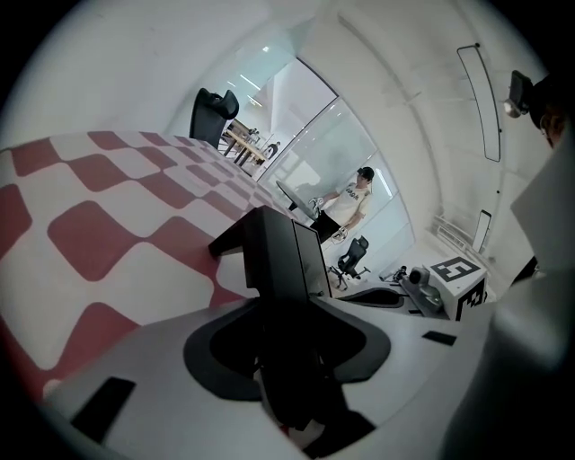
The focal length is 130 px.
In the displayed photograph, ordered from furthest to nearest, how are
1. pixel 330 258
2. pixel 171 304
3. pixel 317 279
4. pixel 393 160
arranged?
pixel 330 258 > pixel 393 160 > pixel 317 279 > pixel 171 304

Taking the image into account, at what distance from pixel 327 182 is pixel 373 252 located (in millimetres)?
2315

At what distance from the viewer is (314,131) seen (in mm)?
1784

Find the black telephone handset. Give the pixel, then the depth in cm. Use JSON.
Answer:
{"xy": [274, 261], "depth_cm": 10.1}

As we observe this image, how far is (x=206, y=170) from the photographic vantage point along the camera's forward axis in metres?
0.316

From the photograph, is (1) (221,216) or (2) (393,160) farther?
(2) (393,160)

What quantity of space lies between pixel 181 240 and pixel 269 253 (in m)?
0.119

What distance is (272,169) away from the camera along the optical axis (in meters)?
2.024

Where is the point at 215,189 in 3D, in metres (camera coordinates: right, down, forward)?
(-0.165, -0.096, 0.285)

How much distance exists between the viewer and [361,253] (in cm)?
237.5

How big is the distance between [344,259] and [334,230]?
1.196 m

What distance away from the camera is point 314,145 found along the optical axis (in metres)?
1.889

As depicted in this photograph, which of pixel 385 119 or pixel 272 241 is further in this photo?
pixel 385 119

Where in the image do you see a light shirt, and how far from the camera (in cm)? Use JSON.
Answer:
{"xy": [357, 204], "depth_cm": 174.2}

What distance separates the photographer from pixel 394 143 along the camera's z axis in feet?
5.999

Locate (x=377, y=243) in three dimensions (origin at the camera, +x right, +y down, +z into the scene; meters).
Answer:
(2.299, 0.313, 3.053)

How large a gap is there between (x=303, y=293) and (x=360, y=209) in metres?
1.986

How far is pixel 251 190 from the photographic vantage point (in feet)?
1.508

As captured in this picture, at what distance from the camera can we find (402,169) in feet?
6.874
